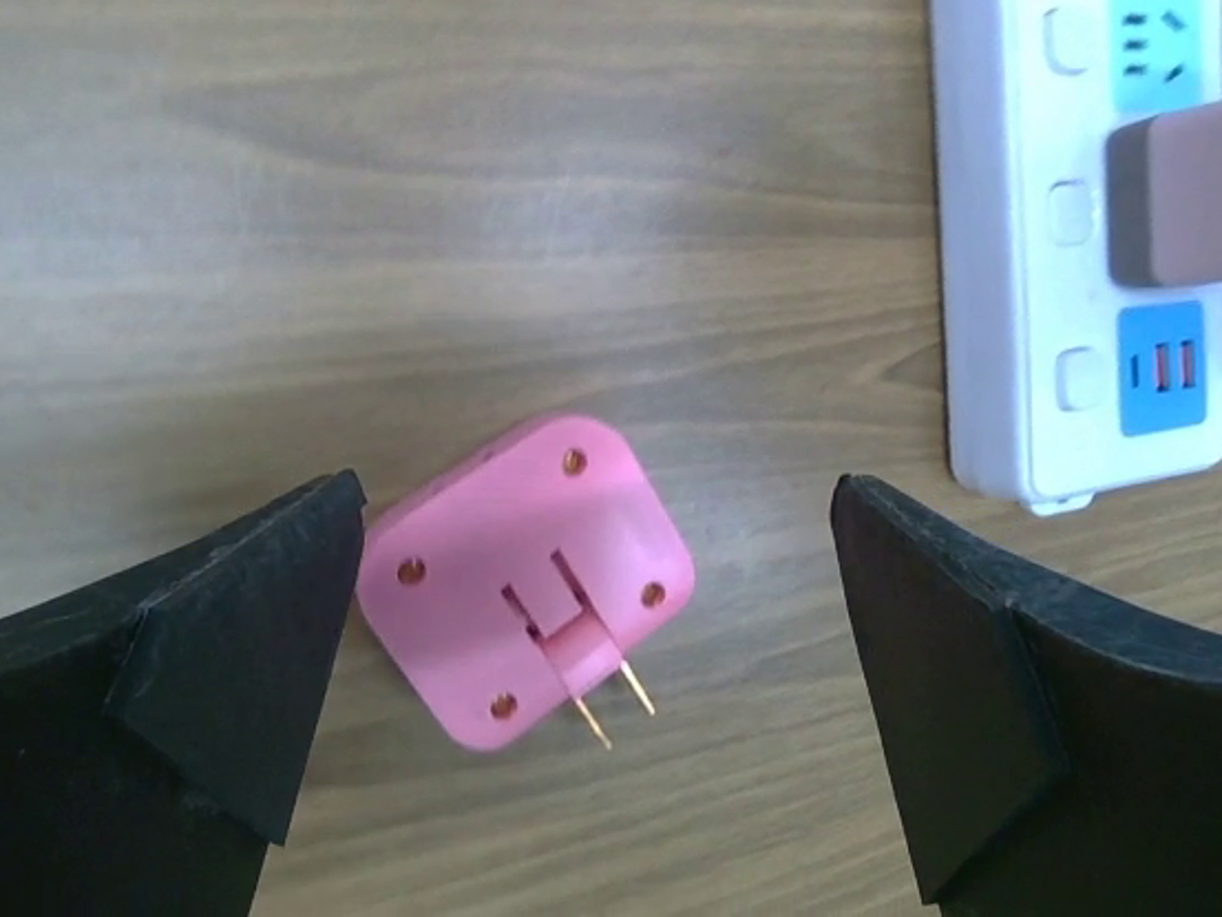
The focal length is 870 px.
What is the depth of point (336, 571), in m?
0.14
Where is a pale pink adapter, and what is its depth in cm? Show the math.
Position in the image: (515, 584)
Opposite edges: (414, 684), (668, 516)
Size in pixels = sqrt((668 - 414)^2 + (684 - 516)^2) = 305 px
Real size ≈ 6.4 cm
Distance from the camera = focal length * real size / size in pixels = 870 * 6.4 / 305 = 18.3 cm
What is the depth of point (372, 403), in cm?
18.2
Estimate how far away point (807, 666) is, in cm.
22.8
